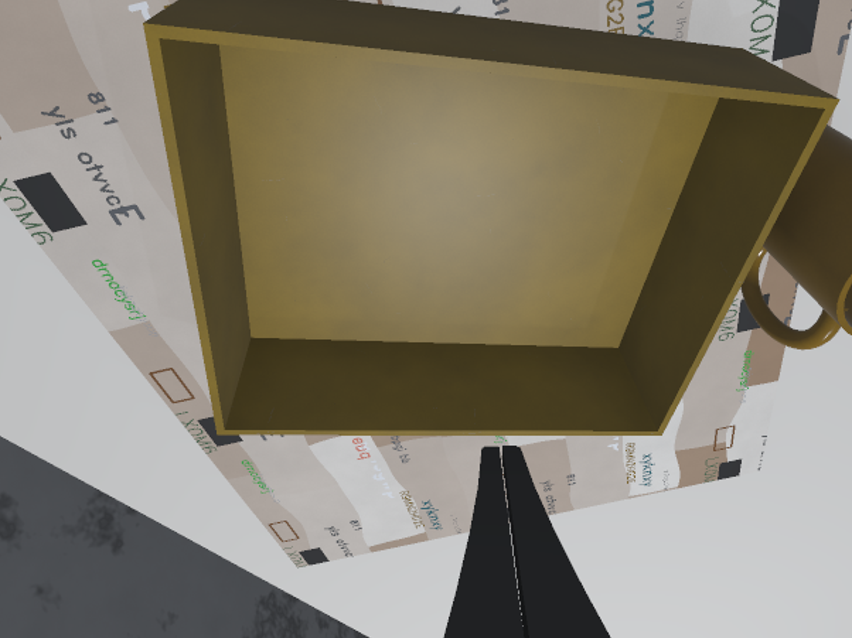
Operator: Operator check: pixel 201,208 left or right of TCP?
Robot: Left, as far as I can tell.
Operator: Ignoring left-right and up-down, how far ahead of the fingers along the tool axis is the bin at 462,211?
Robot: About 0.186m along the axis.
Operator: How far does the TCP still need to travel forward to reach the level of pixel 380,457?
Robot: Looks like 0.238m.
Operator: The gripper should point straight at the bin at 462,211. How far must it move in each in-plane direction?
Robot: Move 0.006m to the left and 0.014m up.
